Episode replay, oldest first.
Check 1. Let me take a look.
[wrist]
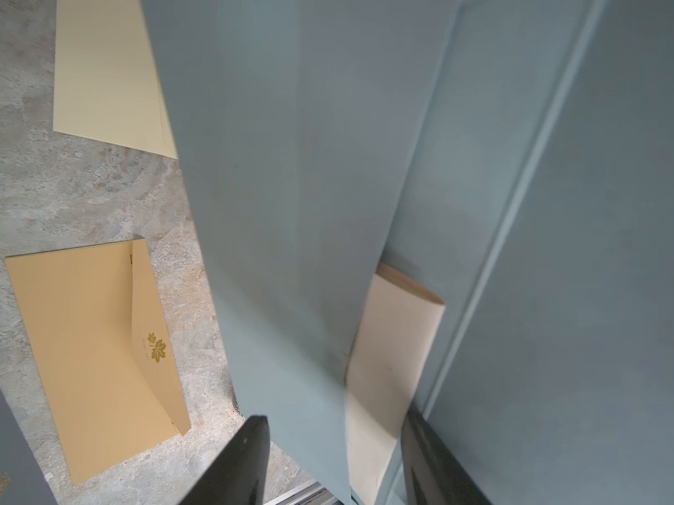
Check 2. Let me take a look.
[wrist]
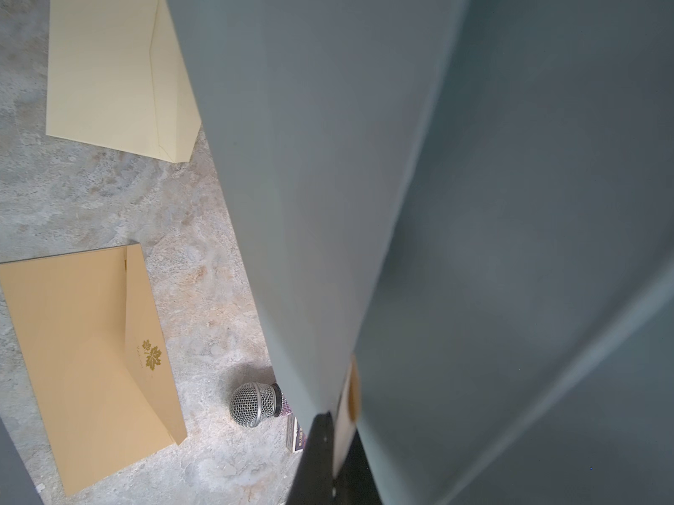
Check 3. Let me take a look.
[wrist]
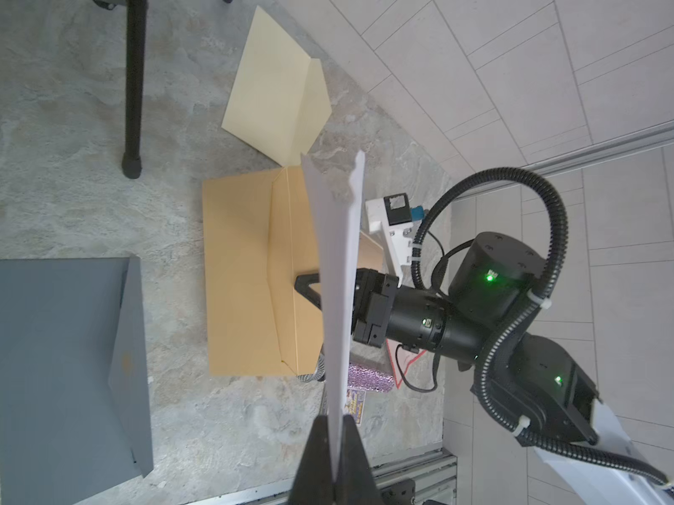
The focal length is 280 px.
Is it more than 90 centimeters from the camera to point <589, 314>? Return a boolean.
False
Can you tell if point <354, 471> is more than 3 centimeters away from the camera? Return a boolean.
True
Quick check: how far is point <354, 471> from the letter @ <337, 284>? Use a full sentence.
Measured point to point, point <354, 471> and the letter @ <337, 284> are 4.1 centimeters apart.
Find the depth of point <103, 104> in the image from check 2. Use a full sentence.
The camera sees point <103, 104> in the image from check 2 at a depth of 29.7 centimeters.
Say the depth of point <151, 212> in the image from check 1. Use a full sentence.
From where the picture was taken, point <151, 212> in the image from check 1 is about 31.9 centimeters away.
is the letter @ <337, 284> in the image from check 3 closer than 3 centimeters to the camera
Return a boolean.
False
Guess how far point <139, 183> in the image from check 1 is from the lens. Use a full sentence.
The estimated depth of point <139, 183> in the image from check 1 from the camera is 31.4 centimeters.
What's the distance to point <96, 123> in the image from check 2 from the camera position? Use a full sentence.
The distance between the camera and point <96, 123> in the image from check 2 comes out to 29.2 centimeters.
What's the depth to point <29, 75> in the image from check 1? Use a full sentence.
The camera sees point <29, 75> in the image from check 1 at a depth of 26.7 centimeters.
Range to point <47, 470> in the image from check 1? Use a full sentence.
In camera coordinates, point <47, 470> in the image from check 1 has a depth of 26.0 centimeters.
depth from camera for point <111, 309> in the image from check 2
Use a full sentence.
Relative to the camera, point <111, 309> in the image from check 2 sits at a depth of 29.1 centimeters.
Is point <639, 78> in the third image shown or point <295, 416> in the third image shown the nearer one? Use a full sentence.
Measured from the camera, the closer of point <639, 78> in the third image shown and point <295, 416> in the third image shown is point <295, 416> in the third image shown.
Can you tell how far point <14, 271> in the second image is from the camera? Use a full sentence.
The depth of point <14, 271> in the second image is 25.3 centimeters.
